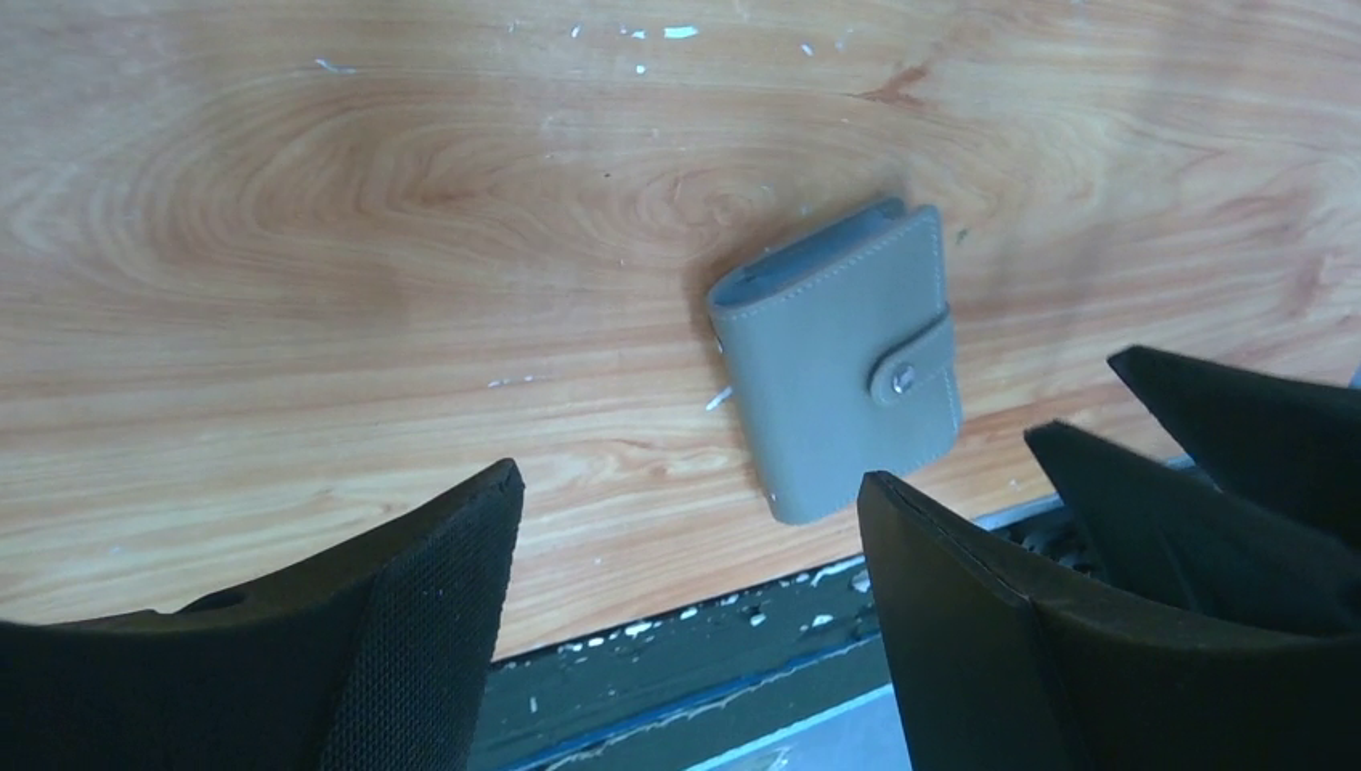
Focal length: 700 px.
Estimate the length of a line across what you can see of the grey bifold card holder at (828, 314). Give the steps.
Real span ≈ 7.8 cm
Edges: (733, 395), (952, 330)
Span in the image = √((952 − 733)² + (395 − 330)²) = 228 px
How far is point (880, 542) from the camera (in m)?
0.133
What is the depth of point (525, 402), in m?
0.204
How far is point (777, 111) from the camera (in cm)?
19.2
